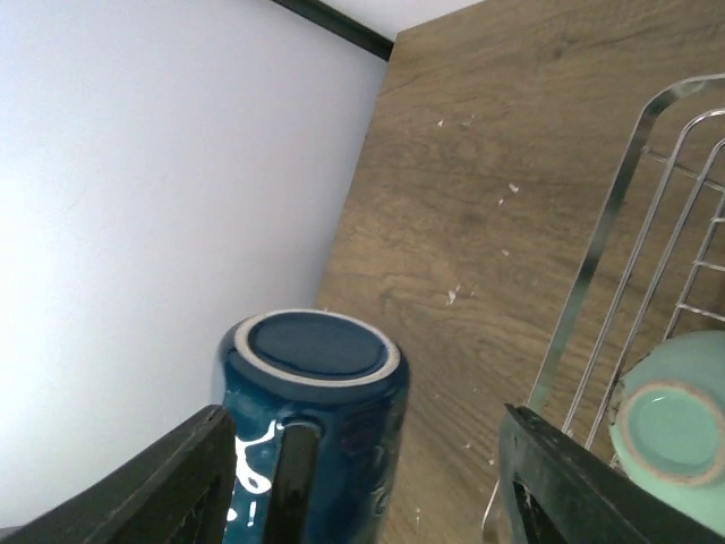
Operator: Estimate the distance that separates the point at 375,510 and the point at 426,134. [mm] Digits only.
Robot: 544
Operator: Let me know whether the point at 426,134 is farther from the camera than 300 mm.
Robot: Yes.
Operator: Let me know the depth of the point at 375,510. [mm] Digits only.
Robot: 181
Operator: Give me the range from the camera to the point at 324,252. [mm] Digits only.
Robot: 890
